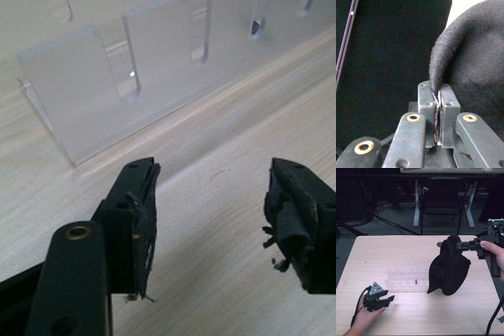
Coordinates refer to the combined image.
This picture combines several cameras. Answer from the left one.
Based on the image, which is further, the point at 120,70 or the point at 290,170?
the point at 120,70

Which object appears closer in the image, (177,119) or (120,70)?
(120,70)

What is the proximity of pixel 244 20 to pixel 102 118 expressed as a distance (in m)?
0.083

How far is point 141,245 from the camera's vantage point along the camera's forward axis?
3.15 inches

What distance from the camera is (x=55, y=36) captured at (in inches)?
6.53

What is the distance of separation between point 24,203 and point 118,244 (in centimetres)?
8.7

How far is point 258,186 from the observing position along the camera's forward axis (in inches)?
5.91

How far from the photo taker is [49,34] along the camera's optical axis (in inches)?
6.42

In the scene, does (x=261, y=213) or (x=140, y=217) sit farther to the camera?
(x=261, y=213)

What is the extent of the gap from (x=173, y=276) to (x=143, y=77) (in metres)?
0.086

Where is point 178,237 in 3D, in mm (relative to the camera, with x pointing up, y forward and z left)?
(-31, 137, -5)

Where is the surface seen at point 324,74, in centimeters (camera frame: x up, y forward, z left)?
(6.1, 19.1, -10.2)

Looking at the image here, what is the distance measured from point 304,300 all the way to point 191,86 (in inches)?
4.51

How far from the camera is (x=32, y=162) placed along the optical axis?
0.156 metres

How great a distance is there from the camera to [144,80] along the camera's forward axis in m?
0.134

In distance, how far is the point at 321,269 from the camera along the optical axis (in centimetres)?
7.3

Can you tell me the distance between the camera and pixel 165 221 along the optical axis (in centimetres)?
14.1
